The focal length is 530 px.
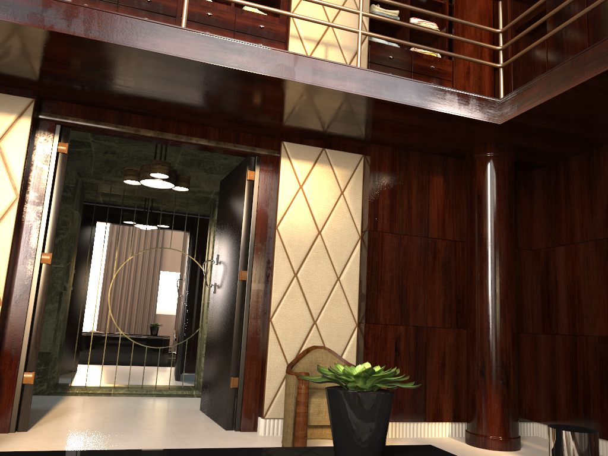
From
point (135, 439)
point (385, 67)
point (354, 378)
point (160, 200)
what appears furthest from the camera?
point (160, 200)

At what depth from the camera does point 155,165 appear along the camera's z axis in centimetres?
381

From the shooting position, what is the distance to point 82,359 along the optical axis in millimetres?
4647

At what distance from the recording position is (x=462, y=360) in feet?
11.7

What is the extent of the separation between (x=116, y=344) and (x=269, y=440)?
226cm

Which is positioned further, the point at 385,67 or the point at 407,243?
the point at 385,67

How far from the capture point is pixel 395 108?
119 inches

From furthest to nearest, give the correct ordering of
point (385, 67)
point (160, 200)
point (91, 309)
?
1. point (160, 200)
2. point (91, 309)
3. point (385, 67)

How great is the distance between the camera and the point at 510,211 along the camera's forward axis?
344 cm

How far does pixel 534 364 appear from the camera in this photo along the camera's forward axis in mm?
3763

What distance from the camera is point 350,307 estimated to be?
11.4 ft

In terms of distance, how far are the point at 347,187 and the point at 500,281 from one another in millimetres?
1164

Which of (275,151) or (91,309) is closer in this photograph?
(275,151)

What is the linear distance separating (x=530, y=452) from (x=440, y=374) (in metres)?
0.67

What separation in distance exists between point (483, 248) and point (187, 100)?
2.06 meters

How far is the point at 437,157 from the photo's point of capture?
377 centimetres

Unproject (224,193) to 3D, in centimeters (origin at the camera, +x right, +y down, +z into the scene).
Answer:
(-62, -27, 409)

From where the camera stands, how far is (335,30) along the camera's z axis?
149 inches

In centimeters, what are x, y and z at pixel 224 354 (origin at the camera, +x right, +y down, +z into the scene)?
(-53, 84, 351)

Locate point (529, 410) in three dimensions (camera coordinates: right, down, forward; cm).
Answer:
(158, 128, 369)

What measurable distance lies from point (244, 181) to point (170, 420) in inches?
65.7

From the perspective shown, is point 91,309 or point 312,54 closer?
point 312,54

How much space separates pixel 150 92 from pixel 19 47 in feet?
2.24
